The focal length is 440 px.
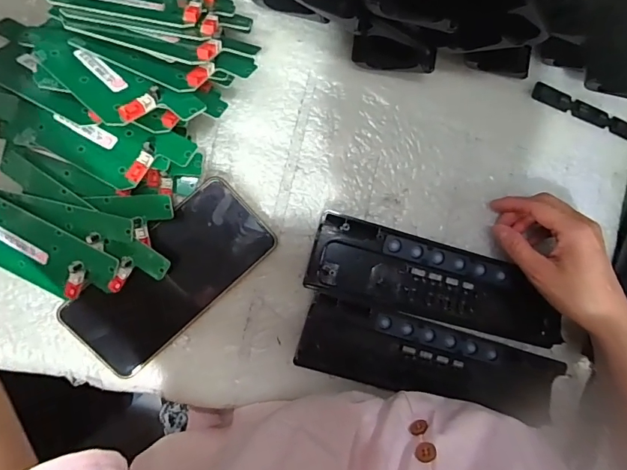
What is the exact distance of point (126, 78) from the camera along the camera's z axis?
303 mm

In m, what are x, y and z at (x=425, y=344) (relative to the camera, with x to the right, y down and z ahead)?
(0.103, 0.101, 0.394)

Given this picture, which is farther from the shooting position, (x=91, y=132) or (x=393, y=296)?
(x=393, y=296)

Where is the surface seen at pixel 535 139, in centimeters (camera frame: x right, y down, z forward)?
(21.0, -9.0, 39.8)

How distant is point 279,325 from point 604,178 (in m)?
0.346

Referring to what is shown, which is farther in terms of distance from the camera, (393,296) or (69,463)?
(393,296)

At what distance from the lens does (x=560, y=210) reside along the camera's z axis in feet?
1.143

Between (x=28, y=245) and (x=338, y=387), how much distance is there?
0.269m

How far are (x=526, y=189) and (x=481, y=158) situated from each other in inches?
2.13

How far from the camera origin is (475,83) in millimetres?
393

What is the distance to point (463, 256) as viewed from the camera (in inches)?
15.58

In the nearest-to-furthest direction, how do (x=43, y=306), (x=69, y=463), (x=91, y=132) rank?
1. (x=69, y=463)
2. (x=91, y=132)
3. (x=43, y=306)

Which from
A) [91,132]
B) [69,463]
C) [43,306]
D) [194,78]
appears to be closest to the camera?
[69,463]

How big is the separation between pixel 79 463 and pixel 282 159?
0.266 meters

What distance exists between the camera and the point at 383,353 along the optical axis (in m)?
0.390

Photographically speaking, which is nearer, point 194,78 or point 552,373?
point 194,78

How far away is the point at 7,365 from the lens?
36.7 cm

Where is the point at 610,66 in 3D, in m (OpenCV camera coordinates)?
(0.265, -0.150, 0.369)

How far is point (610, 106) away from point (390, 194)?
9.60 inches

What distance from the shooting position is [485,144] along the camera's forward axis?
398mm

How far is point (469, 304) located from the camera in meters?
0.397

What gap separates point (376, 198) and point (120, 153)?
205mm

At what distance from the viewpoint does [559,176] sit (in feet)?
1.330
